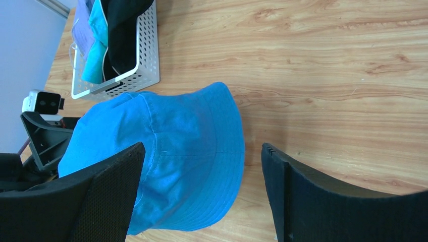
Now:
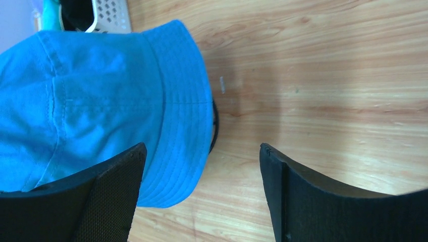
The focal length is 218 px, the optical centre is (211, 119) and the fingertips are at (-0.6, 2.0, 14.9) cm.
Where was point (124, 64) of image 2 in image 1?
[197, 123]
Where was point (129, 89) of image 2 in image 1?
[199, 143]
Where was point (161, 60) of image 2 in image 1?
[215, 118]
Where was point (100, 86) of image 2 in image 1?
[183, 141]
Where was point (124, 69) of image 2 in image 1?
[196, 127]
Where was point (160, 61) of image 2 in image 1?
[214, 118]
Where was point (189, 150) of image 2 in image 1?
[226, 188]
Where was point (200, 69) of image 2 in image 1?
[239, 126]
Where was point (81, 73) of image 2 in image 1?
[171, 131]
